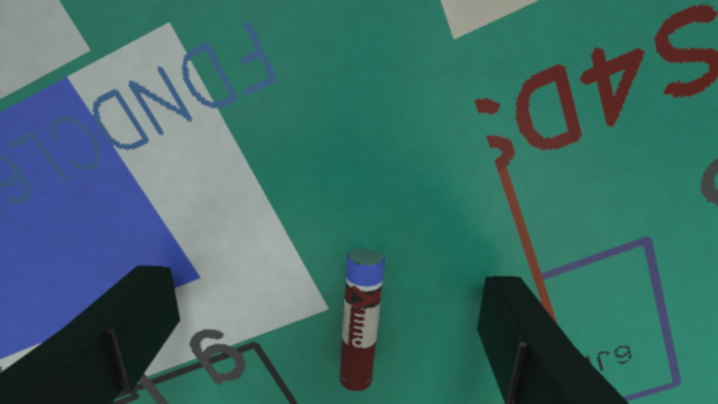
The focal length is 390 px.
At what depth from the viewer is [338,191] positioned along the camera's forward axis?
107mm

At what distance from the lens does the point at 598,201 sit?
0.352 feet

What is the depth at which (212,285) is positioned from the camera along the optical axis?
11.8cm

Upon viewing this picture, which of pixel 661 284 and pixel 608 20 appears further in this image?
pixel 661 284

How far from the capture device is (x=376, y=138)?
102mm

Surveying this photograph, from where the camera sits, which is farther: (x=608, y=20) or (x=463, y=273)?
(x=463, y=273)

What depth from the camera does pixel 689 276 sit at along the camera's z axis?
0.115m

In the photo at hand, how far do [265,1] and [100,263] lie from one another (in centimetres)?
8.9

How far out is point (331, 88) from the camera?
9.8 centimetres

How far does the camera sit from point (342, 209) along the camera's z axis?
0.109 m

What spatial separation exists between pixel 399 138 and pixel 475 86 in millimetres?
22

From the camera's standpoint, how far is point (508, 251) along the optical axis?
0.371 feet

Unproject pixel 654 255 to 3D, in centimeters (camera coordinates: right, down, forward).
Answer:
(8.6, 1.5, 11.3)

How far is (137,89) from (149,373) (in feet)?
0.306

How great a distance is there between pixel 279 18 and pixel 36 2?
2.27 inches

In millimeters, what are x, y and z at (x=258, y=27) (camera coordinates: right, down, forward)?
(-24, -42, 93)
